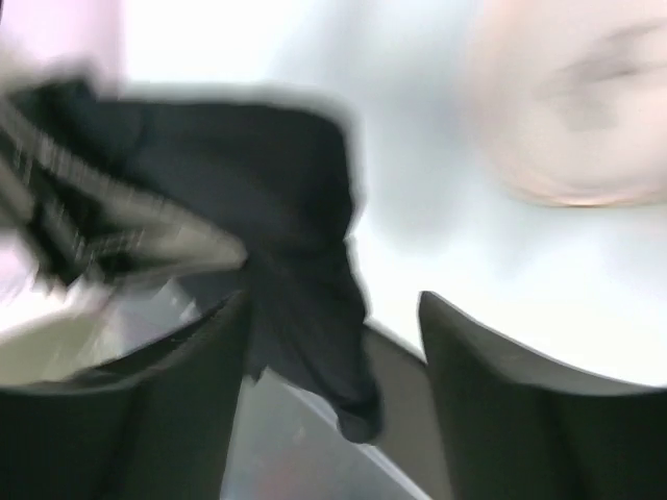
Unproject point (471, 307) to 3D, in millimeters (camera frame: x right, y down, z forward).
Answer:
(111, 46, 318)

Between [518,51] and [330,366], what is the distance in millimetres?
232

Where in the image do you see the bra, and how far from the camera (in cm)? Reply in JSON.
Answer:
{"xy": [273, 214], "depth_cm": 17.7}

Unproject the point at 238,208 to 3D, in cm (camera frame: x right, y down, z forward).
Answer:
(-4.2, -1.9, 18.6)

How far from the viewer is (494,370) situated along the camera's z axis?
7.8 cm

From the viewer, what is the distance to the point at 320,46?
14.55 inches

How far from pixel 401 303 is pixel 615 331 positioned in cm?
16.0

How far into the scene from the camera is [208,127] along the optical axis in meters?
0.181

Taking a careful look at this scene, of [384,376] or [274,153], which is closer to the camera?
[274,153]

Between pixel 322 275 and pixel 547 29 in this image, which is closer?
pixel 322 275

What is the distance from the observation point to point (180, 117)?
0.618ft

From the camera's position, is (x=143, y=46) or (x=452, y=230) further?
(x=143, y=46)

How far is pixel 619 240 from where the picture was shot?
9.68 inches

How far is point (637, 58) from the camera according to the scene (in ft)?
0.732

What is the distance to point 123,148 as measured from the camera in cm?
19.8

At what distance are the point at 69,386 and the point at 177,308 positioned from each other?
2.029ft

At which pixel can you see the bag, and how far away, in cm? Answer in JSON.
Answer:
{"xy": [583, 115], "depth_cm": 24.5}

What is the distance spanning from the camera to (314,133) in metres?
0.169

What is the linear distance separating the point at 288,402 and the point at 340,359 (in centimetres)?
34.6
